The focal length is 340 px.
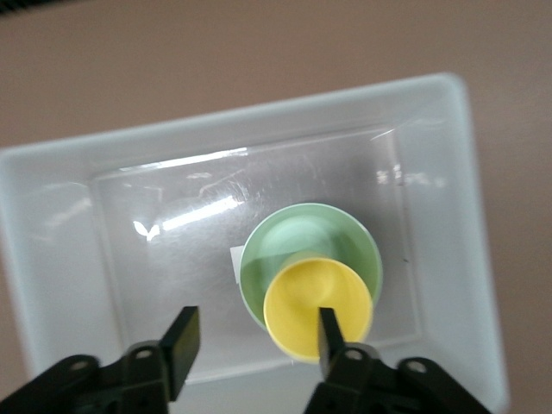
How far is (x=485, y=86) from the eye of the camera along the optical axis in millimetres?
322

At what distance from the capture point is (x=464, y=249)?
0.817 ft

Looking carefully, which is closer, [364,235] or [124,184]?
[364,235]

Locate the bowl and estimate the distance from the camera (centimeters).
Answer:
(302,229), 32.3 centimeters

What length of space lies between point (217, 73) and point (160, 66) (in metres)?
0.055

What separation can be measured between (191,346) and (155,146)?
0.168 meters

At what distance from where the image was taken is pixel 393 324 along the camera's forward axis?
329 mm

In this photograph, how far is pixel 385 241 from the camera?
1.069ft

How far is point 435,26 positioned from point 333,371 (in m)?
0.341

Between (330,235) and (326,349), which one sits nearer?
(326,349)

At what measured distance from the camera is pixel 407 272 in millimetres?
327

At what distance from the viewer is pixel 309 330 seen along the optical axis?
0.841ft

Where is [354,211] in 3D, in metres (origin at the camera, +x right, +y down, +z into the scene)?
(0.074, 0.001, 0.324)

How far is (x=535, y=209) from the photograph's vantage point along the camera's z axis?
0.326 meters

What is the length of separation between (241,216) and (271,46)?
166 millimetres

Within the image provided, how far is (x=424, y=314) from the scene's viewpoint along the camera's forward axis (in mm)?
329

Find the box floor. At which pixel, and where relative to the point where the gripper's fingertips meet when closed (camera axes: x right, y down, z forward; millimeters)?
(154, 259), offset (-109, -15, 158)

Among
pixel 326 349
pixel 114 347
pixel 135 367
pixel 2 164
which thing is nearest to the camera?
pixel 135 367

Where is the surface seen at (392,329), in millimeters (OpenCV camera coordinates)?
(112, 118, 329)
